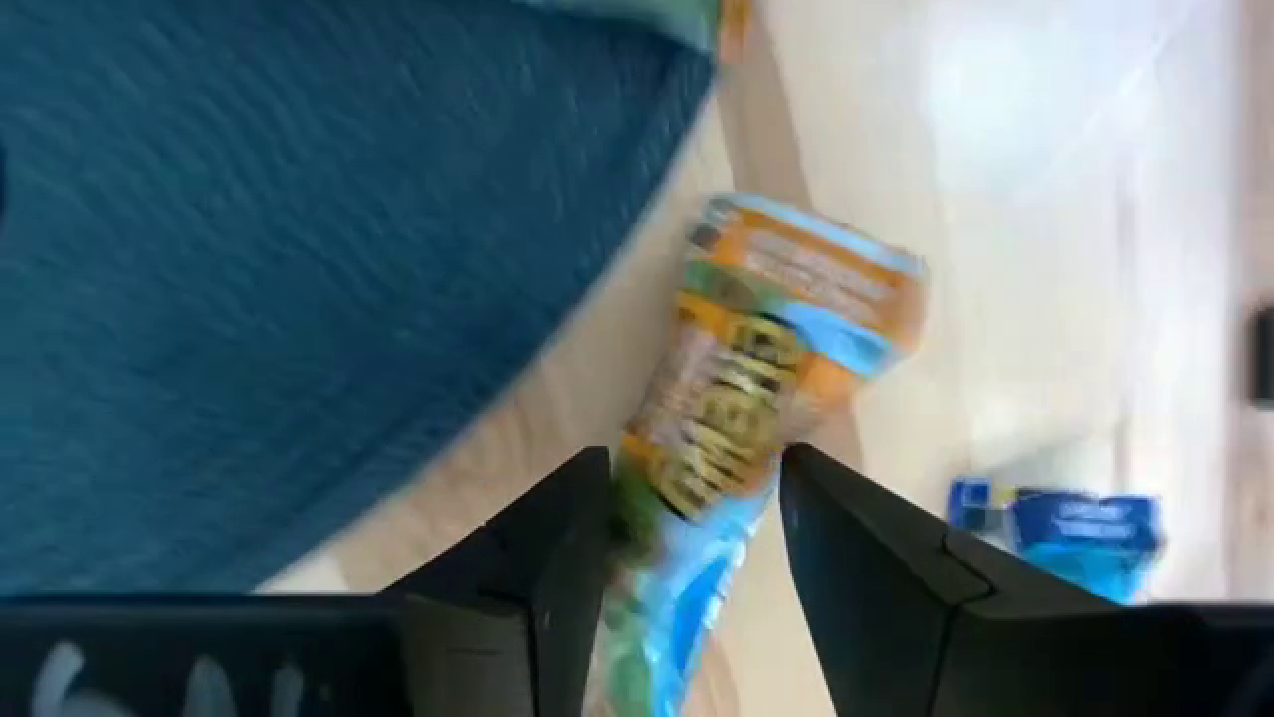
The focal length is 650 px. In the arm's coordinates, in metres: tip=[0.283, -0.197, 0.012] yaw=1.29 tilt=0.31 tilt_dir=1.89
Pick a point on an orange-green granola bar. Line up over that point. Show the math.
Orange-green granola bar: pixel (767, 389)
Spot straight below the gripper: (701, 477)
Offset right in the picture ≈ 0.006 m
Offset up in the picture ≈ 0.017 m
Picture right, in the arm's axes = (cos(yaw), sin(yaw)) = (cos(1.29), sin(1.29)) = (0.277, 0.961)
Picture up, in the arm's axes = (-sin(yaw), cos(yaw)) = (-0.961, 0.277)
Move = offset right * picture right + offset up * picture up = 0.006 * (0.277, 0.961) + 0.017 * (-0.961, 0.277) = (-0.015, 0.010) m
Target = tip + move = (0.283, -0.197) + (-0.015, 0.010) = (0.268, -0.187) m
Distance to move = sqrt((-0.015)^2 + 0.010^2) = 0.018 m
Lined up before moving (within 0.02 m)? 0.018 < 0.02, so yes
